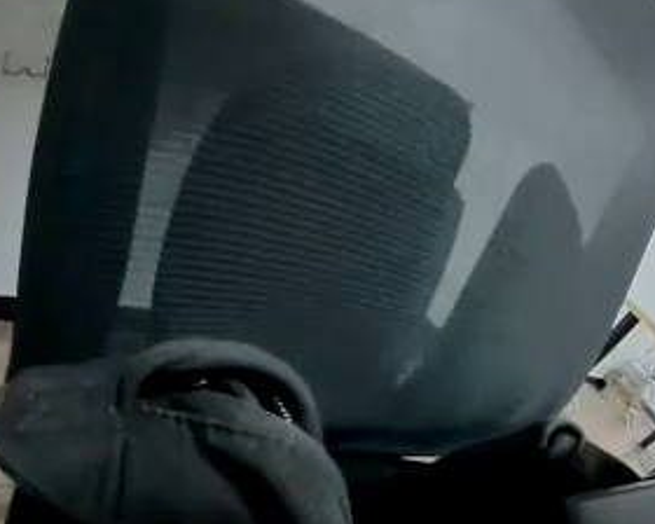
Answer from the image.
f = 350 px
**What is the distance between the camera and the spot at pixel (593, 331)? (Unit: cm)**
29.6 cm.

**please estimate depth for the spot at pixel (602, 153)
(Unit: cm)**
26.3 cm.

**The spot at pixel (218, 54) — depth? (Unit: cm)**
15.2 cm.

